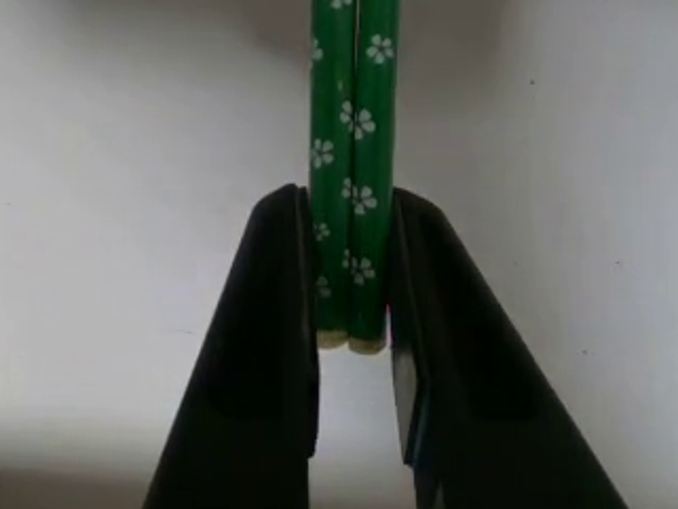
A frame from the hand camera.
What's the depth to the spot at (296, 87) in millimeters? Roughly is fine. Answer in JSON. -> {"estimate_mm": 160}
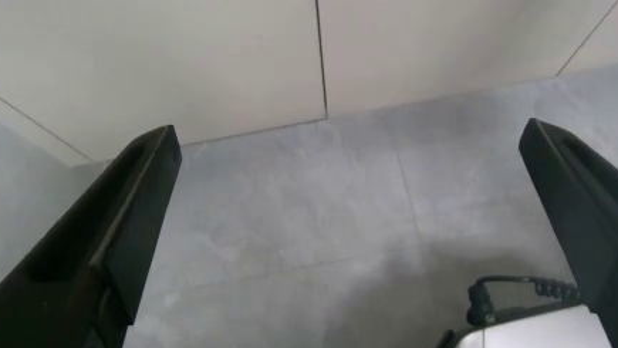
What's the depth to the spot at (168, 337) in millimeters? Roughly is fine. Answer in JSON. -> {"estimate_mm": 743}
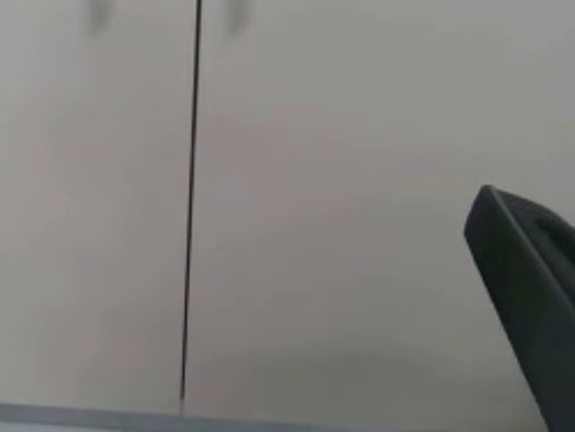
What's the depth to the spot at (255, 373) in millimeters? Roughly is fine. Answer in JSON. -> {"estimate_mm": 632}
